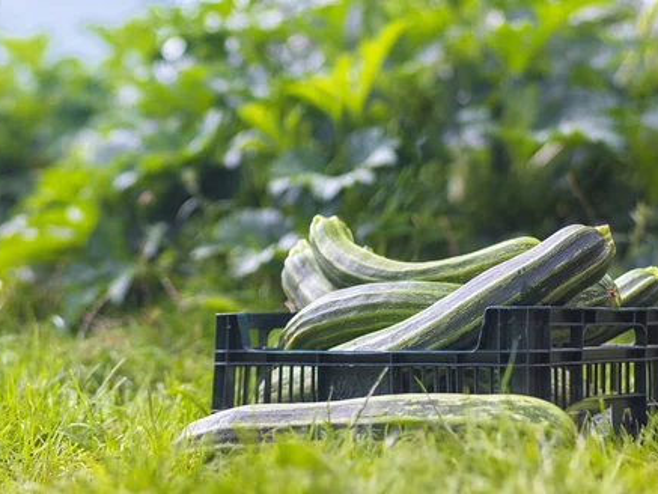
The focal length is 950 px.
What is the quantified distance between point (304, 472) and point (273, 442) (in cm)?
52

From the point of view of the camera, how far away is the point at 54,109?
745cm

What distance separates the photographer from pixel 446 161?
497cm

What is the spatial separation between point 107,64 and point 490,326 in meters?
5.24

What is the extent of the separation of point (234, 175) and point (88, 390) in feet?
7.67

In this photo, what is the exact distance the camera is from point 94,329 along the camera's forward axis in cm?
444

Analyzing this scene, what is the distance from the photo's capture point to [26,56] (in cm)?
754

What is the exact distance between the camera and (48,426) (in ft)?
8.08

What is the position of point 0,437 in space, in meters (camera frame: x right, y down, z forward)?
(-0.82, 0.48, 2.37)

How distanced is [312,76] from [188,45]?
1.32 meters

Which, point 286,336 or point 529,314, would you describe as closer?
point 529,314

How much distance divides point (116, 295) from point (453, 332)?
9.43 feet

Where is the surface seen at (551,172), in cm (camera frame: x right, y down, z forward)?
(115, -38, 491)

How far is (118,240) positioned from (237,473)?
12.1 ft

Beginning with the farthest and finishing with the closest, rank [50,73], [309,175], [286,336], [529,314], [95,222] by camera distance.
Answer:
[50,73] → [95,222] → [309,175] → [286,336] → [529,314]

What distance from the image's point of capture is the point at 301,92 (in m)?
4.63

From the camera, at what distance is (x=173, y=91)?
5360 millimetres

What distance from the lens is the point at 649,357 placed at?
2.43 m

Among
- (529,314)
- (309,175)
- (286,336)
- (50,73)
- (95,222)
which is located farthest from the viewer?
(50,73)

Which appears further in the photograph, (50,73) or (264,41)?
(50,73)

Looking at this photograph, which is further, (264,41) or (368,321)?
(264,41)

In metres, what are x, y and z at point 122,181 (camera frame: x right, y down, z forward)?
(-1.11, -0.35, 5.13)

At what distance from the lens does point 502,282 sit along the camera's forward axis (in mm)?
2158
